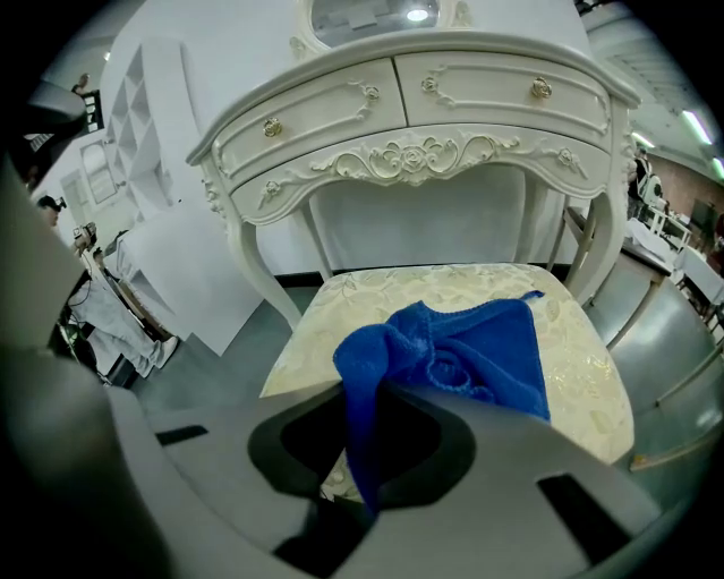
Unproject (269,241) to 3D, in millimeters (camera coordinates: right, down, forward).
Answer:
(-546, -282, 921)

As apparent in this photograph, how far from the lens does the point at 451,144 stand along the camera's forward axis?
18.8 cm

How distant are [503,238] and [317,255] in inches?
33.34

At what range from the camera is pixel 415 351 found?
98 mm

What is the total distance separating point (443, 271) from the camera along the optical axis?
0.196 metres

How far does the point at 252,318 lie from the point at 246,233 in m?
0.755

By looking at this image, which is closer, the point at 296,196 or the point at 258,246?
the point at 296,196

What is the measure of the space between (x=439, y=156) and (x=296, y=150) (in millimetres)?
228

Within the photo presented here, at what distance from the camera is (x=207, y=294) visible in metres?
0.719

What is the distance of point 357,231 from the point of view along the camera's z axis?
2.546 ft

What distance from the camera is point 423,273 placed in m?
0.201

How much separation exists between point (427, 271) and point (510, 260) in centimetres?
77.5

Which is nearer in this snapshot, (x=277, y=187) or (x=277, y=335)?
(x=277, y=187)

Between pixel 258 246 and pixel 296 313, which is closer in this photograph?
pixel 296 313

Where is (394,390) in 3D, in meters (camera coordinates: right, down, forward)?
(0.018, 0.055, 0.084)

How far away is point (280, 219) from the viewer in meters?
0.313

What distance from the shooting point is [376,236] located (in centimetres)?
76.9
